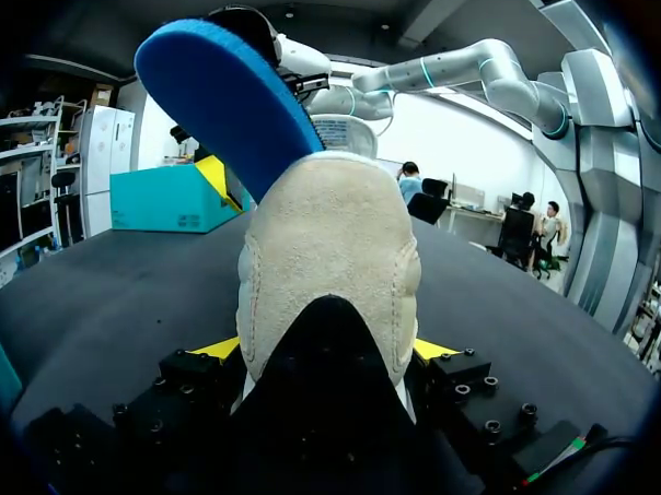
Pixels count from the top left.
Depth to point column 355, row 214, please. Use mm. 89 mm
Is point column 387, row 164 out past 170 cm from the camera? yes
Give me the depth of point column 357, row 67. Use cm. 239.0 cm
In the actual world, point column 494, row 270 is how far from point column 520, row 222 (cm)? 291.2 cm
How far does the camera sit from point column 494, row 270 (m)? 0.362 m
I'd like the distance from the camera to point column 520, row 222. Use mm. 2263 mm
